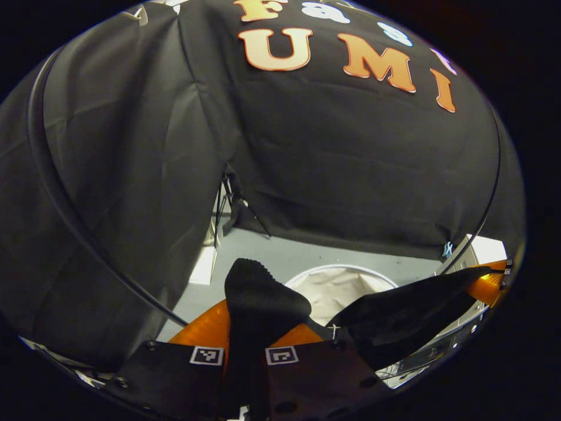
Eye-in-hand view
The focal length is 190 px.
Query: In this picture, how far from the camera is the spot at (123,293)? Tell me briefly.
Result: About 455 millimeters.
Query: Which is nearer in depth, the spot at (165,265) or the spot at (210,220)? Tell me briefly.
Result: Closer: the spot at (165,265)
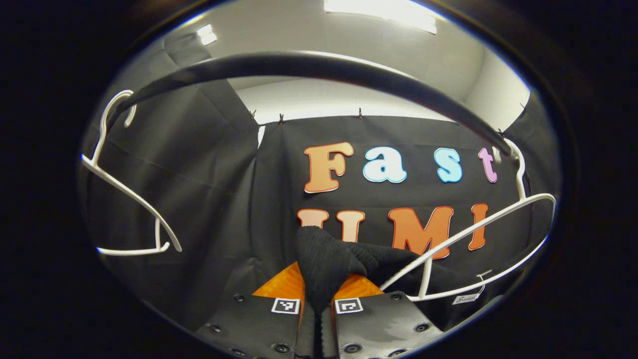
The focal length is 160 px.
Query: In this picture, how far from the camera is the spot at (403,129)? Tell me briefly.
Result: About 831 millimeters.
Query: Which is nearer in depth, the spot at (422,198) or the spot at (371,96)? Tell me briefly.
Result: Closer: the spot at (422,198)
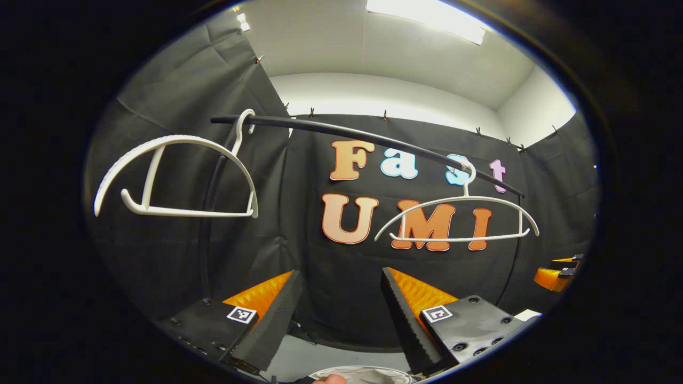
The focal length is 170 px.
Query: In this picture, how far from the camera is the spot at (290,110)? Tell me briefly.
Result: About 1236 millimeters.
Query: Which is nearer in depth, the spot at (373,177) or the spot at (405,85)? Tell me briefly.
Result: Closer: the spot at (373,177)
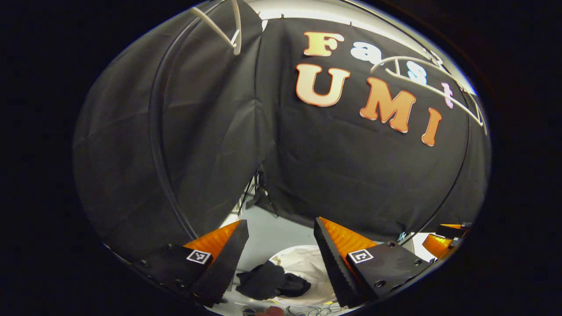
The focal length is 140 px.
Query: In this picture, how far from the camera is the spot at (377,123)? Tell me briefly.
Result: About 670 millimeters.
